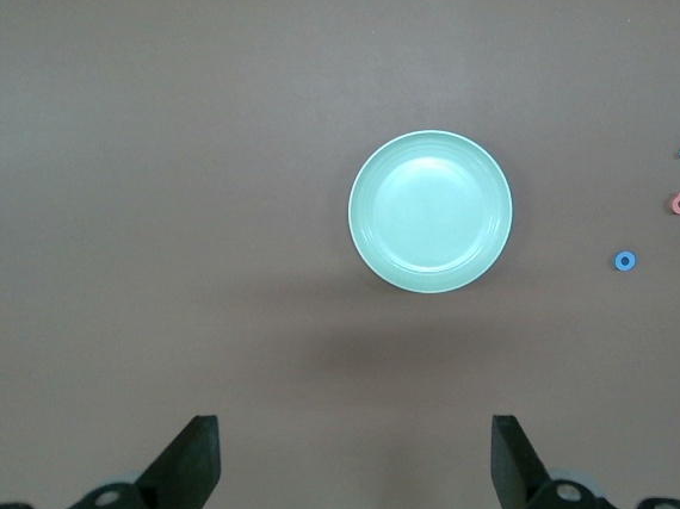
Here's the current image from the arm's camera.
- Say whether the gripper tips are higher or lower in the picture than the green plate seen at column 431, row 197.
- lower
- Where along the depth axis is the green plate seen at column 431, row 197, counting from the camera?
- 0.576 m
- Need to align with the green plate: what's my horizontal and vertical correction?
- right by 0.066 m, then up by 0.092 m
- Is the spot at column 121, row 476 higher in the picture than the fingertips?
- no
